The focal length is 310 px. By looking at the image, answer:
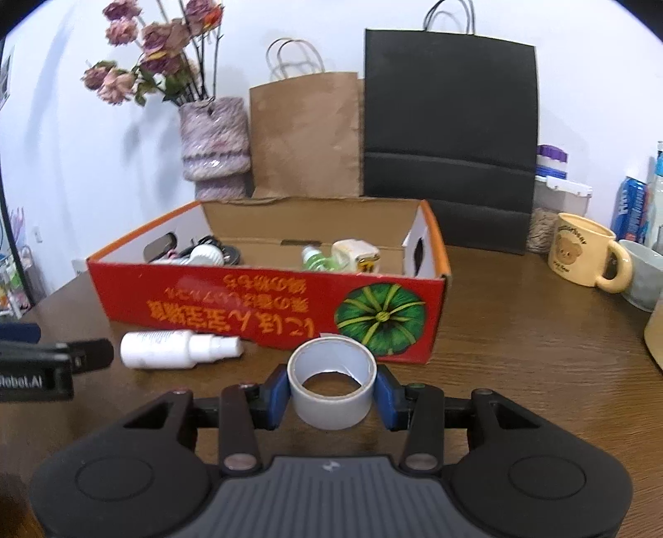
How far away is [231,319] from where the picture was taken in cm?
22.4

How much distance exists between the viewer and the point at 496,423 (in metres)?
0.067

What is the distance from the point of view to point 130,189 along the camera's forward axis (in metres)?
0.680

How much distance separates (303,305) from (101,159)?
912 millimetres

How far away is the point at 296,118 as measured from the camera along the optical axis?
44.6 cm

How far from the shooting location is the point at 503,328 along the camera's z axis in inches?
9.68

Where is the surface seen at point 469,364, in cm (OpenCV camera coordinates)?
(10.2, 4.9, 21.1)

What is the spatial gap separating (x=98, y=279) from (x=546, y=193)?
0.571 m

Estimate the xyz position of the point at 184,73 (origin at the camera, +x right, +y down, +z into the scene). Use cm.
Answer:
(-25.2, -38.6, 37.5)

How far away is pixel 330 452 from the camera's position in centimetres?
15.5

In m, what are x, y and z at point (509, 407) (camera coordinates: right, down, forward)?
(0.051, 0.032, 0.075)

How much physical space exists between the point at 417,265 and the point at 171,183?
0.645 m

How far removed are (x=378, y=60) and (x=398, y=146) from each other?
13.5 centimetres

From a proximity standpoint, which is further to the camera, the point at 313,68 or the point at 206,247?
the point at 313,68

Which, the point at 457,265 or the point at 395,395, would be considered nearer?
the point at 395,395

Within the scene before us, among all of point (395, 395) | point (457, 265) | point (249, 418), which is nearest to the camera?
point (249, 418)

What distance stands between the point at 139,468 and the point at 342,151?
0.486 metres

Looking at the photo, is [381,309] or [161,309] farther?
[161,309]

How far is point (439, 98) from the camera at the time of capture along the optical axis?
334 millimetres

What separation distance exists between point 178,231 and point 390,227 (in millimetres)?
286

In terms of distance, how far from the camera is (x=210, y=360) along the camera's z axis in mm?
209

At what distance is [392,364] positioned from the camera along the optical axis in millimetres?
216

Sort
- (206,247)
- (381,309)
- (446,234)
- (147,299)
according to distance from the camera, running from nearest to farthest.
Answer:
1. (381,309)
2. (147,299)
3. (206,247)
4. (446,234)
